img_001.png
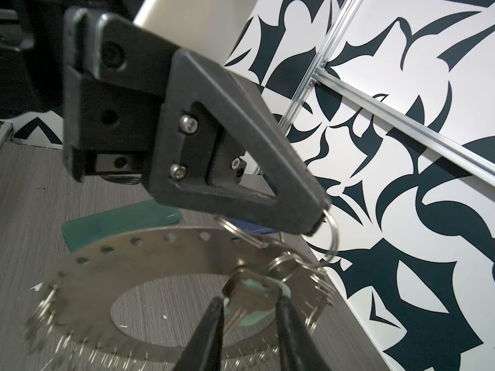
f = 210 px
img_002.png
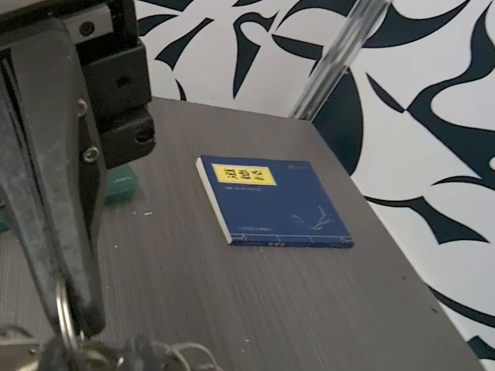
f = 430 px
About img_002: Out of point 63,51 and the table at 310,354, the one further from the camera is the table at 310,354.
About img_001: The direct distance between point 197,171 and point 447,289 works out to 0.579 m.
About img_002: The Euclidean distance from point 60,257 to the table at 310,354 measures 0.441 m.
